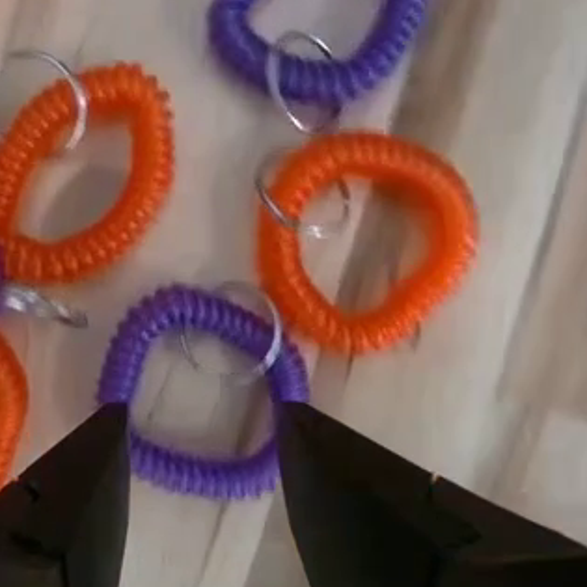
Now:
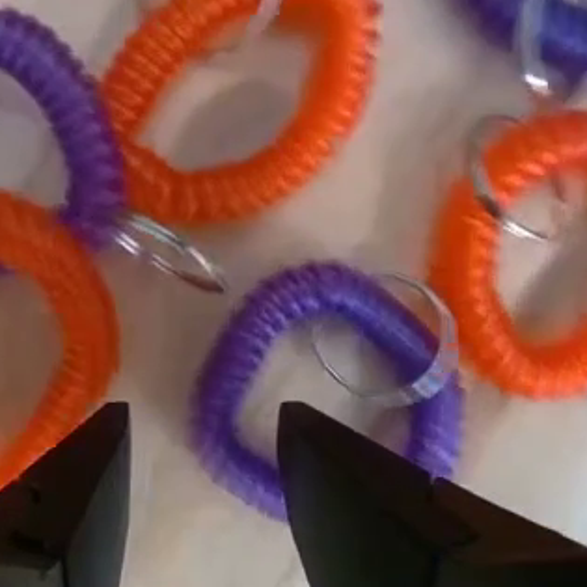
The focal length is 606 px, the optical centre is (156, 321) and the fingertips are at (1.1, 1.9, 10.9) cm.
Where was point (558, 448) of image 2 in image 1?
[404, 391]
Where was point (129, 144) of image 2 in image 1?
[5, 233]
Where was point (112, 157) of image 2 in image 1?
out of view
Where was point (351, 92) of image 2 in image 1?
[160, 158]
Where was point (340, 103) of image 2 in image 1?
[155, 168]
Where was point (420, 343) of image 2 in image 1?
[259, 332]
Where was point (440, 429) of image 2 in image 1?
[296, 395]
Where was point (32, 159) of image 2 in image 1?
out of view
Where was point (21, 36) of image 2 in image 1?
out of view
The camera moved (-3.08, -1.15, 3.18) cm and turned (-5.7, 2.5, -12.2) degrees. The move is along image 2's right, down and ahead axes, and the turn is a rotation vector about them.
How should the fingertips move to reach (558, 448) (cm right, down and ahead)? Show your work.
In image 1: (404, 391)
Lens distortion: small
Without the rotation = (404, 391) rotated by (5.7, -2.5, 12.2) degrees = (358, 377)
Disparity in x = 358 - 558 = -200 px
Pixels from centre = 358 - 156 = 202 px
Depth = (focal length * move right - pixels from centre * move ahead) / disparity = (606 * (-3.08) - 202 * 3.18) / (-200) = (-1866.48 - 642.36) / (-200) = -2508.84 / (-200) = 12.5 cm
Right of the camera ≈ 8.4 cm
Down from the camera ≈ 2.7 cm
Offset = (right, down, depth) - fingertips = (8.4, 2.7, 12.5) - (1.1, 1.9, 10.9) = (7.3, 0.8, 1.6) cm
Between the fingers? no
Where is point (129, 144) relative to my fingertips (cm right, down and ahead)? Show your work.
In image 1: (5, 233)
Lens distortion: small
Without the rotation = (5, 233) rotated by (5.7, -2.5, 12.2) degrees = (2, 135)
Disparity in x = 2 - 129 = -127 px
Pixels from centre = 2 - 156 = -154 px
Depth = (focal length * move right - pixels from centre * move ahead) / disparity = (606 * (-3.08) - (-154) * 3.18) / (-127) = (-1866.48 - (-489.72)) / (-127) = -1376.76 / (-127) = 10.8 cm
Right of the camera = (x - centre x) * depth / focal length = (129 - 156) * 10.8 / 606 = -0.5 cm
Down from the camera = (y - centre y) * depth / focal length = (144 - 321) * 10.8 / 606 = -3.2 cm
Offset = (right, down, depth) - fingertips = (-0.5, -3.2, 10.8) - (1.1, 1.9, 10.9) = (-1.6, -5.1, -0.1) cm
Between the fingers? no
